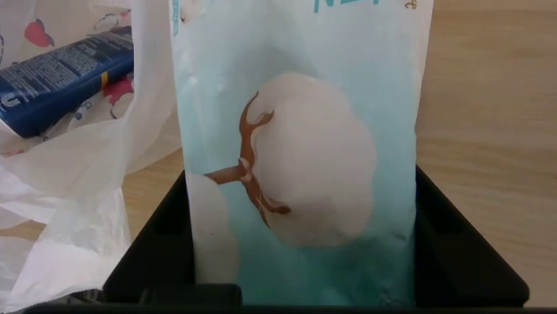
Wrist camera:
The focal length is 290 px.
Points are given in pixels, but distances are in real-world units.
pixel (162,174) to pixel (145,202) straight line: 0.021 m
farther item, pixel (142,210) vs pixel (68,192): pixel (142,210)
pixel (145,202) z-depth: 0.183 m
shallower of pixel (540,74) and pixel (124,21): pixel (540,74)
pixel (162,174) depth estimate: 0.191 m
pixel (491,87) depth (from camera): 0.179 m
